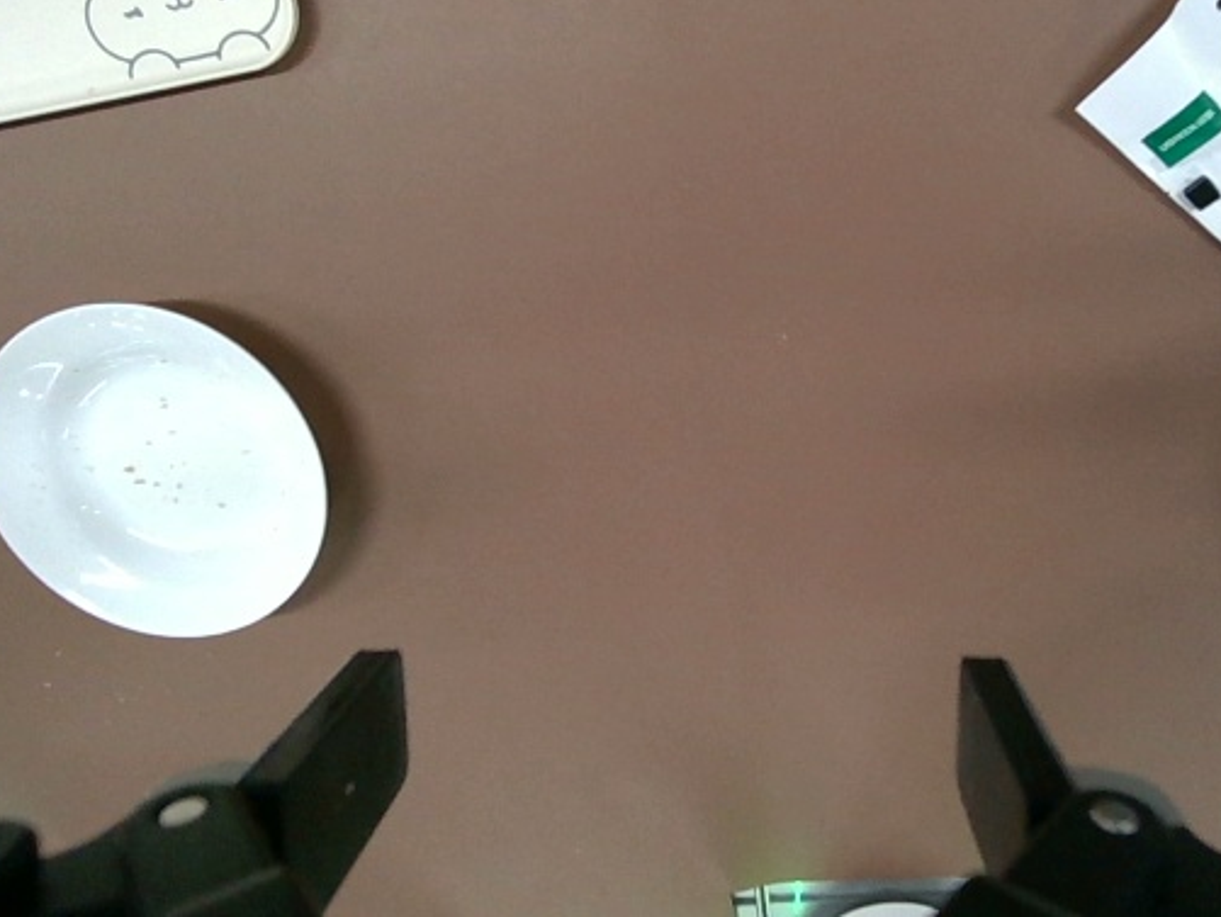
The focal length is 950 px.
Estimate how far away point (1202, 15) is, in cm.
49.7
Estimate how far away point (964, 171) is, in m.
0.535
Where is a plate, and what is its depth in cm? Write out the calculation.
Pixel: (149, 473)
Opposite edges: (15, 337), (281, 604)
Apparent size = √((281 - 15)² + (604 - 337)²) = 377 px
Real size ≈ 22.4 cm
Distance = focal length × real size / apparent size = 950 × 22.4 / 377 = 56.4 cm
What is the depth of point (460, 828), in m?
0.676
